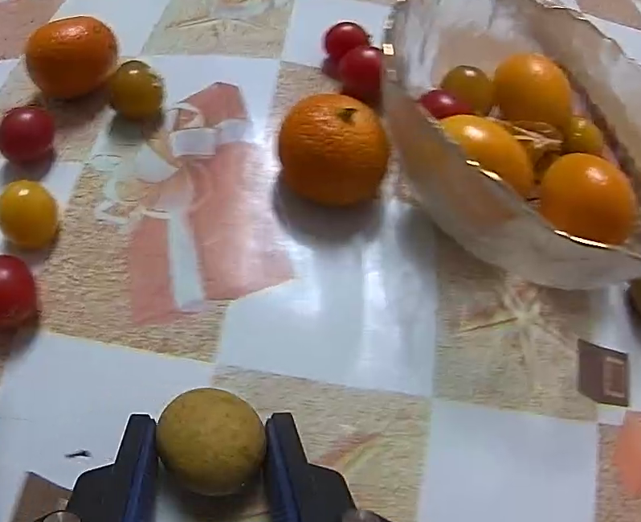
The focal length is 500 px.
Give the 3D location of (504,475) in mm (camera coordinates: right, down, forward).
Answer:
(56, 59, 127)

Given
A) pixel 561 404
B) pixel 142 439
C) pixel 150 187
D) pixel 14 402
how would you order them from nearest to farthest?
pixel 142 439 < pixel 14 402 < pixel 561 404 < pixel 150 187

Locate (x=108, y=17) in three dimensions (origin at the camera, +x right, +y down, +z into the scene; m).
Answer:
(-0.101, -0.128, 0.215)

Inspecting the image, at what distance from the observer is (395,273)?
15.4 centimetres

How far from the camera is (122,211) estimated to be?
0.510 feet

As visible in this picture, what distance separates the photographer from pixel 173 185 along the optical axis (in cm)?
16.2

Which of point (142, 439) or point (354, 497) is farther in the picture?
point (354, 497)

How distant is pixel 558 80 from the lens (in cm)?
16.7

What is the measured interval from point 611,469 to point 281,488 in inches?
4.55

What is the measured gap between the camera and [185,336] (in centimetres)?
13.6

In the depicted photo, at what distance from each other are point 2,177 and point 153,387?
0.106 m

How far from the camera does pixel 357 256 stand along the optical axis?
156 millimetres

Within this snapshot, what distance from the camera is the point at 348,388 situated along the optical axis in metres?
0.134

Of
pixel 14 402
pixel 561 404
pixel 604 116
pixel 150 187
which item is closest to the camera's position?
pixel 14 402

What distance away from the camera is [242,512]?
0.114 metres

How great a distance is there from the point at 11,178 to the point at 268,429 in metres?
0.135

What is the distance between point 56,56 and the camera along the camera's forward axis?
160 mm

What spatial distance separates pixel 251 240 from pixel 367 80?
0.081m

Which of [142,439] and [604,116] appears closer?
[142,439]

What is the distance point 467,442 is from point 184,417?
8.0 centimetres

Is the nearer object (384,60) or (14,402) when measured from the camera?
(14,402)

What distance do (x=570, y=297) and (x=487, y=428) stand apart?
0.059 meters

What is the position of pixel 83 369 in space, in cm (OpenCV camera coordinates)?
(-6.7, 3.1, 12.7)
